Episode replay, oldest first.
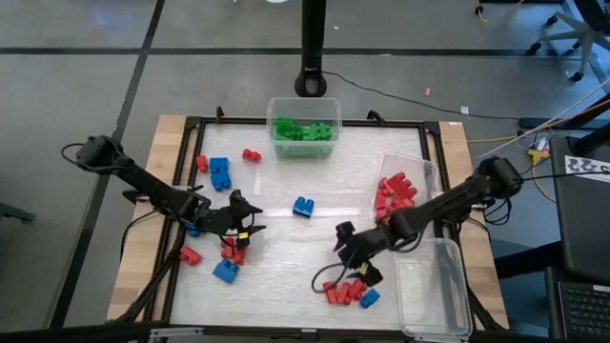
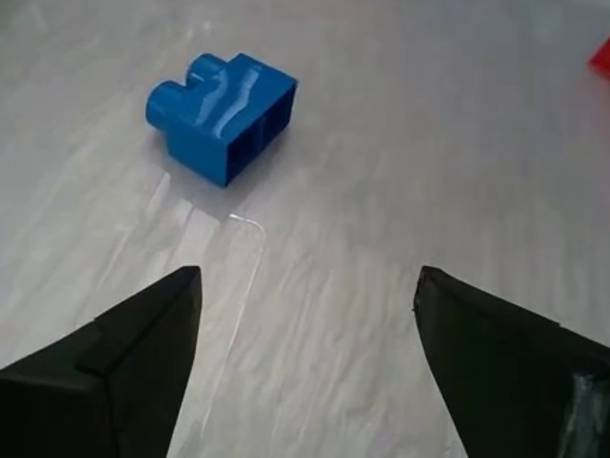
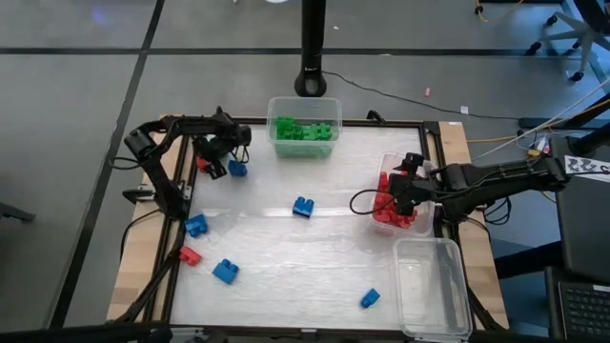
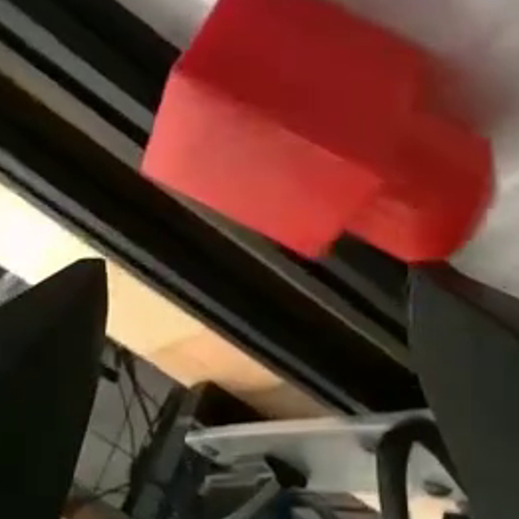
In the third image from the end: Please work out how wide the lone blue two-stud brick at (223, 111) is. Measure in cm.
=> 6.8
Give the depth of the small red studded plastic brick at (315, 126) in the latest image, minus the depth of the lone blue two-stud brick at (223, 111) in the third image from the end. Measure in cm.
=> -11.7
